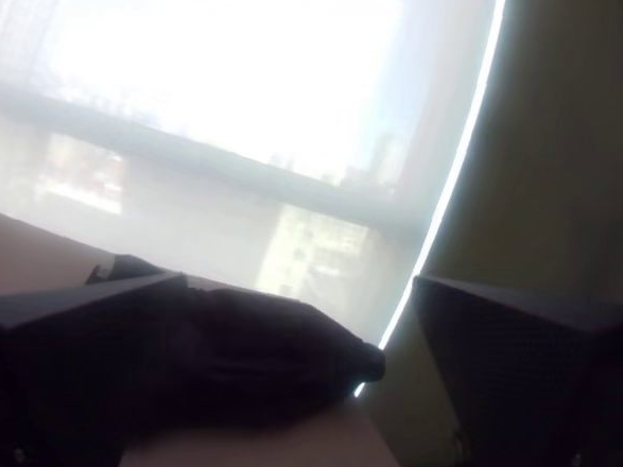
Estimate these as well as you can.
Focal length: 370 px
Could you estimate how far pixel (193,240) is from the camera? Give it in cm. Roughly 66.9 centimeters from the viewpoint.
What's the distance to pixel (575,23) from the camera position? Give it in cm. It's about 51.7 centimeters away.
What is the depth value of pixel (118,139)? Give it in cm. Estimated at 57.3 centimeters.
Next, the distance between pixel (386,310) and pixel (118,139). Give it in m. The distance is about 0.687 meters.
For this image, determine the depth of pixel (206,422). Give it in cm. It's about 27.9 centimeters away.
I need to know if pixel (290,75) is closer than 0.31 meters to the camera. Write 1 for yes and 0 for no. 0
